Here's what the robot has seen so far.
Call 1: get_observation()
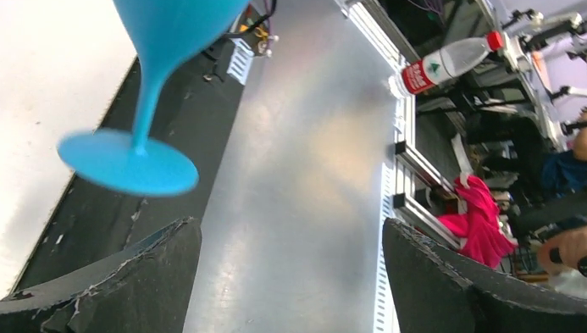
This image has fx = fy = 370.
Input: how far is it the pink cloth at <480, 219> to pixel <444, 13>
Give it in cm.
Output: 221.2 centimetres
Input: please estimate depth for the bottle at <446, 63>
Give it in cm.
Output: 75.5 centimetres
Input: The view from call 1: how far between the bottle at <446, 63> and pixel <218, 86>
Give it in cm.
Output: 51.2 centimetres
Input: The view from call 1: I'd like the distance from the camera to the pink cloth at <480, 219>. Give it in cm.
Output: 83.6 centimetres
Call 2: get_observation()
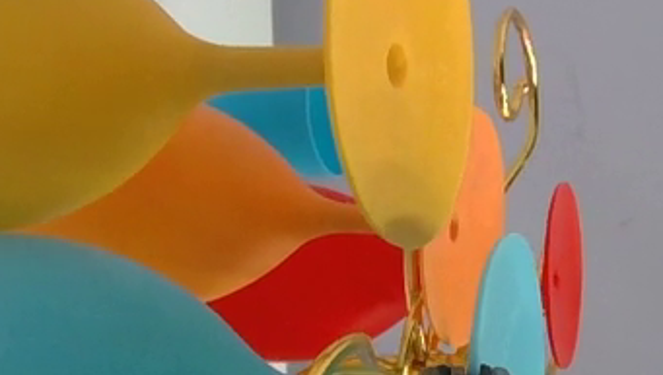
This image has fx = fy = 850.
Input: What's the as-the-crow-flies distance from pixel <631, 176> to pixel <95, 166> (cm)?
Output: 66.8 centimetres
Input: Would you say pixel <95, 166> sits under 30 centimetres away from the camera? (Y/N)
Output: Y
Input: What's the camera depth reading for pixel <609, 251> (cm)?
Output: 79.1 centimetres
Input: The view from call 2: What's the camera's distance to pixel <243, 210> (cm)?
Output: 28.2 centimetres
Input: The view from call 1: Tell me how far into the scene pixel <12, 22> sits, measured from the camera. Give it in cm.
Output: 31.4 centimetres
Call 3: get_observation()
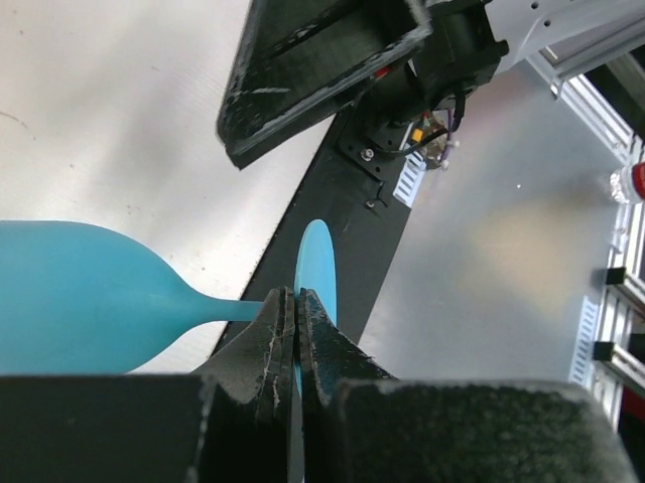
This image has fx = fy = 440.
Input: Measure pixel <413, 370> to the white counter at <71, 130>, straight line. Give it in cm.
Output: 40.3 centimetres
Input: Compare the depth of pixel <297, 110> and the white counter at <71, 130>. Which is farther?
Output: the white counter at <71, 130>
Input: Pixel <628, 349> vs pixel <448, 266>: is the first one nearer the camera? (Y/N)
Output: N
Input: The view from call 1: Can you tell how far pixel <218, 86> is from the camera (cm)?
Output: 46.5 centimetres
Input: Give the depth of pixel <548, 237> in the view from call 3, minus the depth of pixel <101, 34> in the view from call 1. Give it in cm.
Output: 27.4 centimetres
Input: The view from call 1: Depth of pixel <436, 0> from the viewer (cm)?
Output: 241.9 centimetres
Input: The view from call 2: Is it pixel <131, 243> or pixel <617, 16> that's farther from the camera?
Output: pixel <617, 16>
